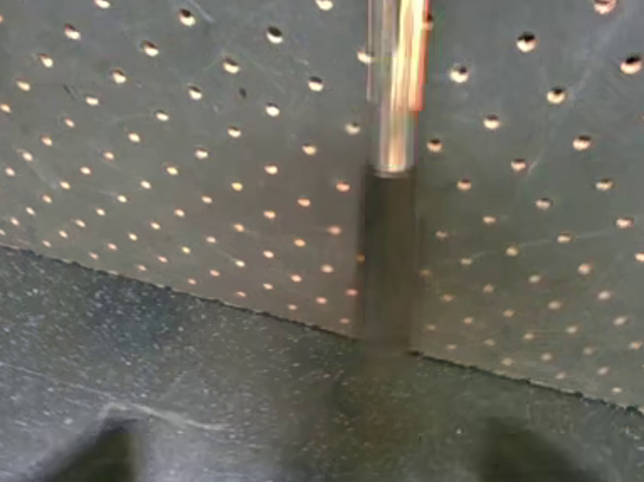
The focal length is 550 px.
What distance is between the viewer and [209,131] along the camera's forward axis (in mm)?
188

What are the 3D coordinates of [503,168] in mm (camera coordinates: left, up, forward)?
(-55, 22, 170)

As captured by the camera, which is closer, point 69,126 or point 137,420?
point 69,126

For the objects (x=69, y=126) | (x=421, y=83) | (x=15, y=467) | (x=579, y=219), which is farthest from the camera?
(x=15, y=467)

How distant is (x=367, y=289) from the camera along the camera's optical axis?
0.237 meters

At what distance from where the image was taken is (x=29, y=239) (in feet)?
0.907

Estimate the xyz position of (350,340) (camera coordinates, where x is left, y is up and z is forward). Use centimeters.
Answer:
(-1.4, -4.9, 27.4)

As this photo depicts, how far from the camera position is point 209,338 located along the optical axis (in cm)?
27.2

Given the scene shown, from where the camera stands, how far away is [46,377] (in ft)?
0.859

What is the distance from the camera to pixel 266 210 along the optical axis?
0.214 metres

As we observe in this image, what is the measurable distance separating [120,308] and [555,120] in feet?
0.718

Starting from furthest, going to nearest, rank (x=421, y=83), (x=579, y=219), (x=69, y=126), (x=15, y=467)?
1. (x=15, y=467)
2. (x=69, y=126)
3. (x=579, y=219)
4. (x=421, y=83)

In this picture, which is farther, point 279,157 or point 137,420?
point 137,420

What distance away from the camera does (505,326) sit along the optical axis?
9.20 inches

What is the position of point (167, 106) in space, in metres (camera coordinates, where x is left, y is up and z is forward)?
(0.052, 0.045, 0.184)

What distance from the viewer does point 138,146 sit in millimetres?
202

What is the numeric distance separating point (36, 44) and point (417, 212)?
0.451ft

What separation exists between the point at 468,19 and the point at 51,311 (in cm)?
24.0

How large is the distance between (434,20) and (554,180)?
6.3cm

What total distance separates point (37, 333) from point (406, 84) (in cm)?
22.5

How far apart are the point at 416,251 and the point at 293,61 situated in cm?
8.7

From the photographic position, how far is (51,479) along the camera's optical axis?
73 millimetres

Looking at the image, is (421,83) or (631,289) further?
(631,289)
